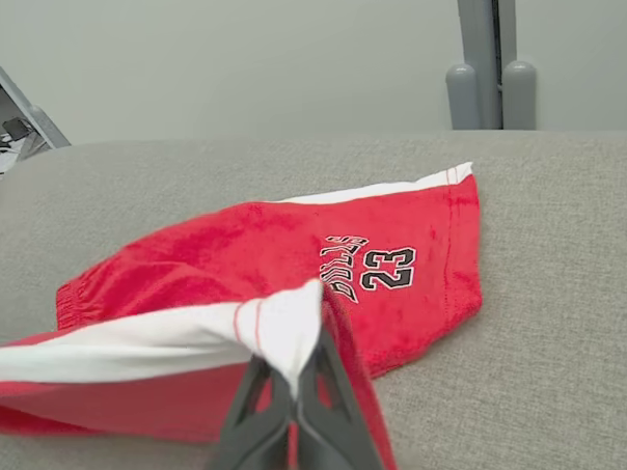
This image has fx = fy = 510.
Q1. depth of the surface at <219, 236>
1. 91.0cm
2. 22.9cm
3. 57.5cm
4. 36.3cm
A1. 4. 36.3cm

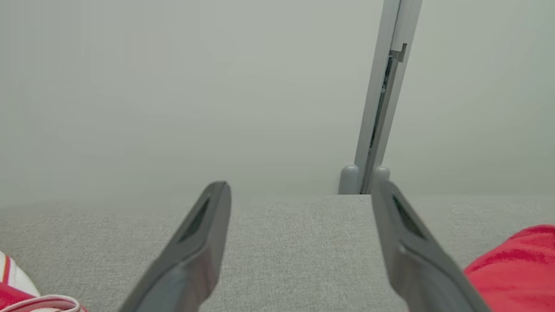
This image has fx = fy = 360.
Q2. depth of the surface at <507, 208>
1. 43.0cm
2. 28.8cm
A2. 1. 43.0cm

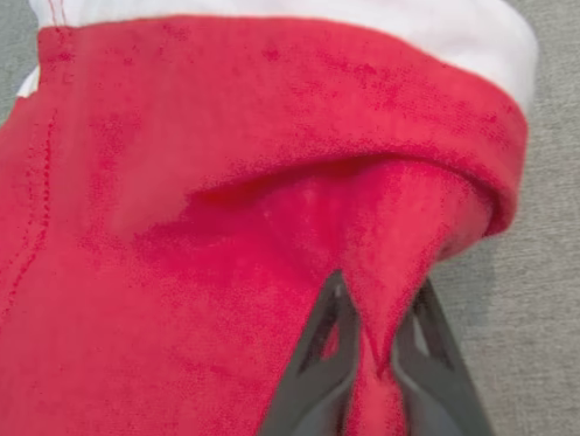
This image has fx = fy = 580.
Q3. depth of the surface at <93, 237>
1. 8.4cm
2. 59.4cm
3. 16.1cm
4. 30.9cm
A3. 3. 16.1cm

